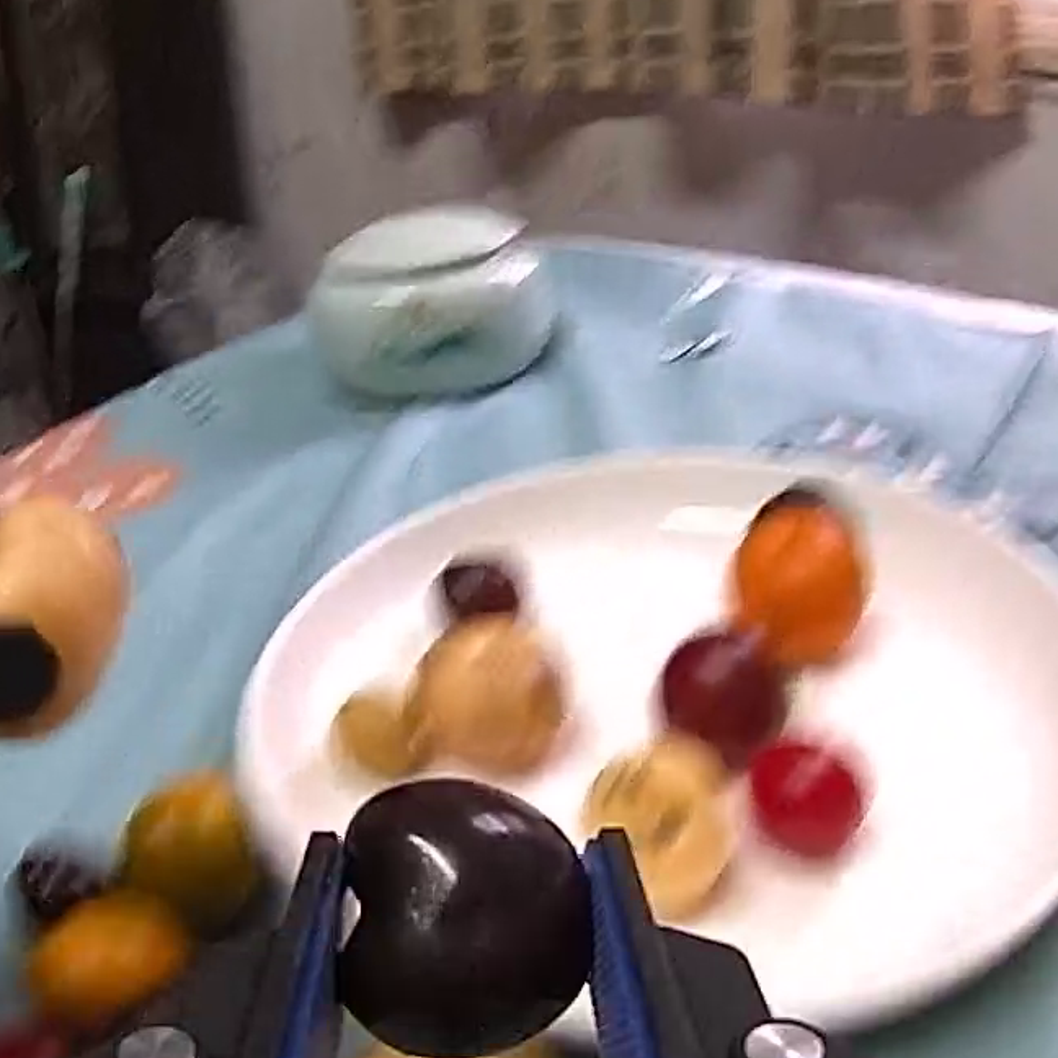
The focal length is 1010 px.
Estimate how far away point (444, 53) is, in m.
1.18
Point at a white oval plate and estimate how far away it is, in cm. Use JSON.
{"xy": [980, 694], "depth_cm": 28.1}
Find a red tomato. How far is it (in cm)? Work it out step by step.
Pixel: (809, 797)
Endpoints: (787, 849), (821, 745)
Size in the image = √((821 - 787)² + (849 - 745)²) = 109 px
Real size ≈ 2.7 cm
Distance = focal length × real size / size in the image = 1010 × 2.7 / 109 = 25.0 cm
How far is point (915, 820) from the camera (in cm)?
25.0
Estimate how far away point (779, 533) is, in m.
0.31
